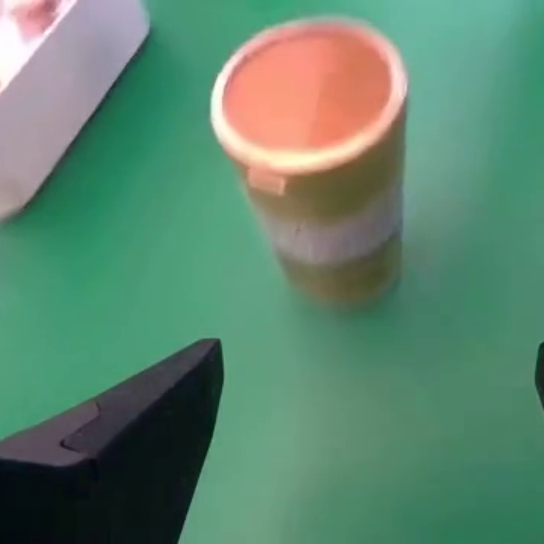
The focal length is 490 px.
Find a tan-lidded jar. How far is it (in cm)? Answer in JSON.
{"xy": [310, 85], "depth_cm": 16.3}
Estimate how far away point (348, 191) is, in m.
0.150
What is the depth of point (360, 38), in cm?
15.1
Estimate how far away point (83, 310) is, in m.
0.252
